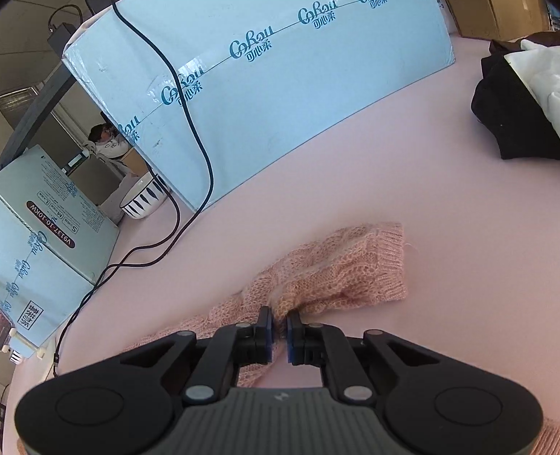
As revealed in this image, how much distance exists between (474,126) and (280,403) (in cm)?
27.6

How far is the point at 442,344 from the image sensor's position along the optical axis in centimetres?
10.9

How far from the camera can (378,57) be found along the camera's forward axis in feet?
0.925

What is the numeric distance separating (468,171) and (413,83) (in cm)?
22.0

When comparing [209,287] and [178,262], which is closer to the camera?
[209,287]

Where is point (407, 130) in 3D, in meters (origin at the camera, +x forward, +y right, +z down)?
(0.244, 0.130, -0.102)

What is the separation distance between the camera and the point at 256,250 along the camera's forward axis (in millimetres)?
232

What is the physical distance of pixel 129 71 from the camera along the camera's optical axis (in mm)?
218

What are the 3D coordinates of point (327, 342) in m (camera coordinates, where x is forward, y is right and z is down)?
(0.083, 0.016, 0.038)

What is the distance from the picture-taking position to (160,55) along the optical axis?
0.679ft

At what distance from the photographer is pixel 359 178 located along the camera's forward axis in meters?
0.228

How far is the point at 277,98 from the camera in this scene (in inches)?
11.20

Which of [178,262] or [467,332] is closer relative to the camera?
[467,332]

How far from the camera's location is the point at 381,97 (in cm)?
31.5

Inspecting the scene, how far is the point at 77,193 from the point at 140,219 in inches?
5.97

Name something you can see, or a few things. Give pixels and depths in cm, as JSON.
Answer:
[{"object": "striped bowl", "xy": [141, 202], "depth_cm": 41.7}]

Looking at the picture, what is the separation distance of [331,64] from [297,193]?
16.9 cm
